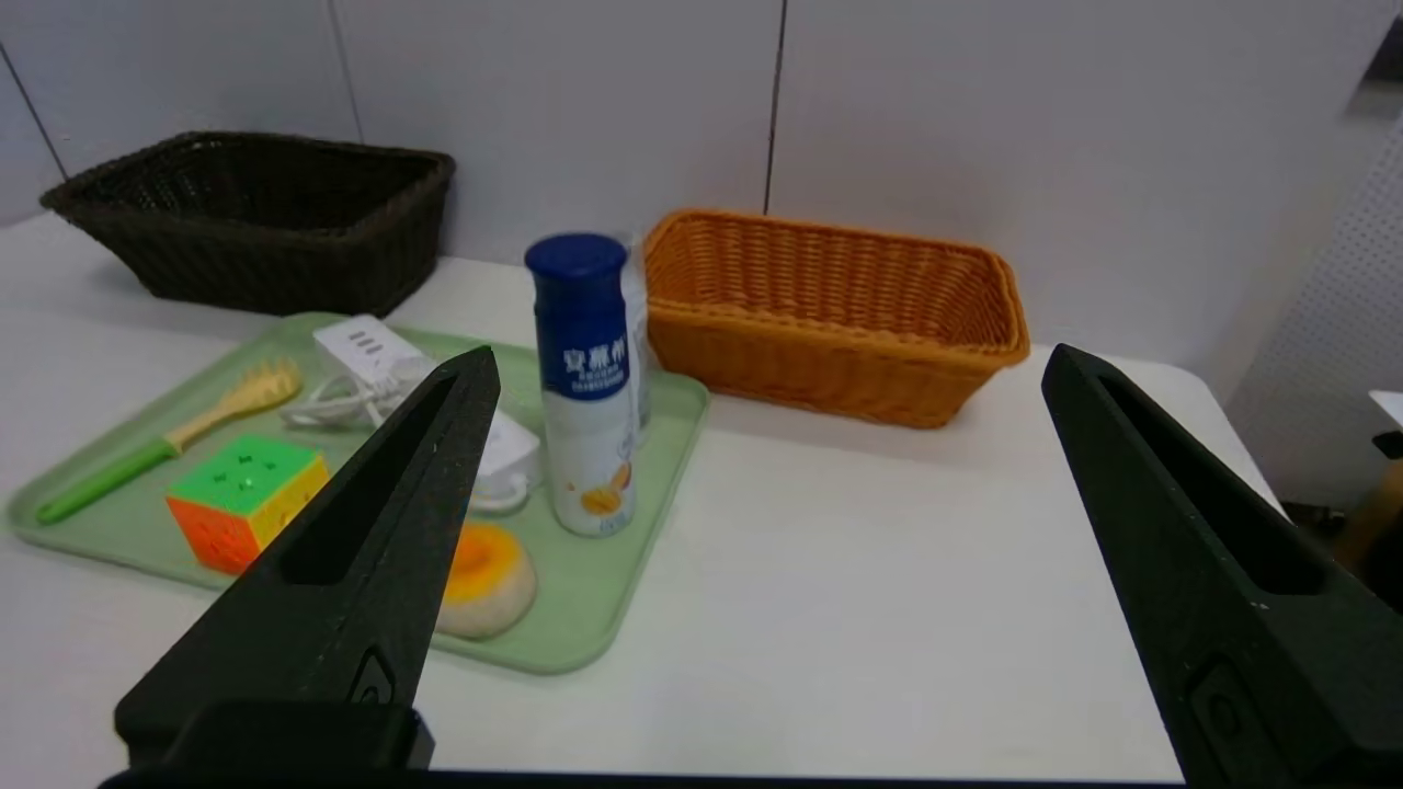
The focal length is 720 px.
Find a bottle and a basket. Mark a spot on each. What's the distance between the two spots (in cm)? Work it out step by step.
Bottle: at (577, 259), depth ~ 33.1 cm
Basket: at (255, 190), depth ~ 72.5 cm
Difference across the image ~ 43.0 cm
Depth difference = 72.5 - 33.1 = 39.4 cm
Total distance = sqrt(difference across the image**2 + depth difference**2) = sqrt(43.0**2 + 39.4**2) = 58.3 cm
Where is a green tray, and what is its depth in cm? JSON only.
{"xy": [124, 533], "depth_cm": 41.1}
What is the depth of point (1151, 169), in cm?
53.9
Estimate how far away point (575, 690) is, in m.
0.350
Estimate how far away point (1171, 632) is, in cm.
8.7
